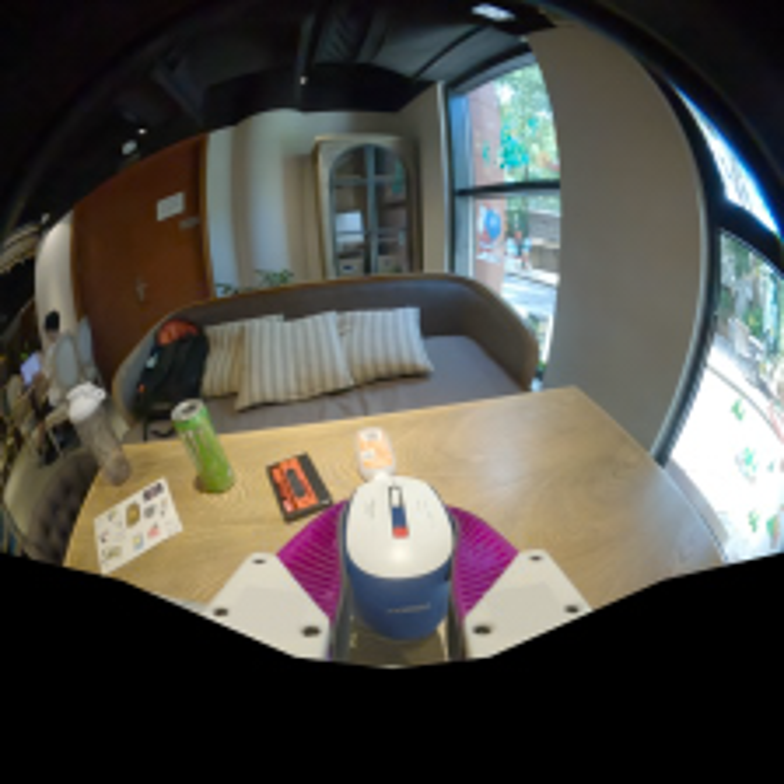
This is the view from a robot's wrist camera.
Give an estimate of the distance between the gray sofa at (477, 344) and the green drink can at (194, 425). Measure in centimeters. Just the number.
118.8

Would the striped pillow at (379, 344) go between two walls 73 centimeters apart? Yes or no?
yes

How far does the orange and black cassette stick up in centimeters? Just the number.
1.7

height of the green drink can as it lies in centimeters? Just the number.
15.0

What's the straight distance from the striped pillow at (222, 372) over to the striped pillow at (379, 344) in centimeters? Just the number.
69.1

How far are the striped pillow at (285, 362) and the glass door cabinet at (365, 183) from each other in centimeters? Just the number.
180.6

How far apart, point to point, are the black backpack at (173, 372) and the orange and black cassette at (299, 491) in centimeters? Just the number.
108.1

